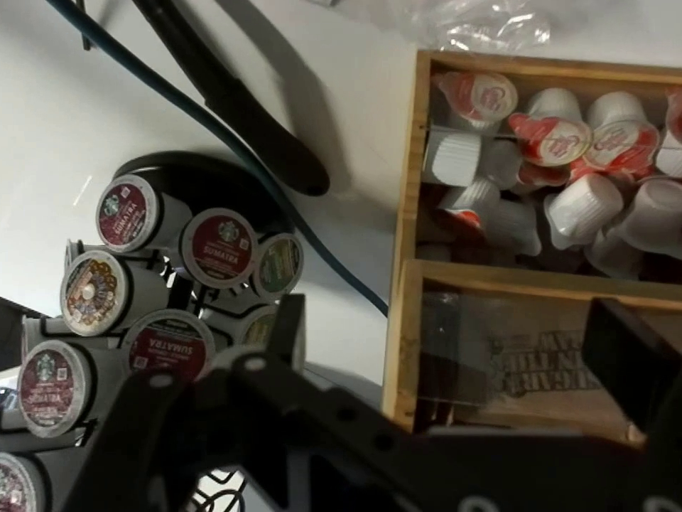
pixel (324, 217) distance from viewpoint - 40.2cm.
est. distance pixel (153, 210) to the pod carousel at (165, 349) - 9.1cm.
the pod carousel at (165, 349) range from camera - 28.5cm.
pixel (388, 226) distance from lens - 40.6cm.
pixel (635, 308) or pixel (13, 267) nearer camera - Pixel (635, 308).
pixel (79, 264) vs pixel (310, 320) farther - Pixel (310, 320).
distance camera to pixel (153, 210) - 32.4cm.
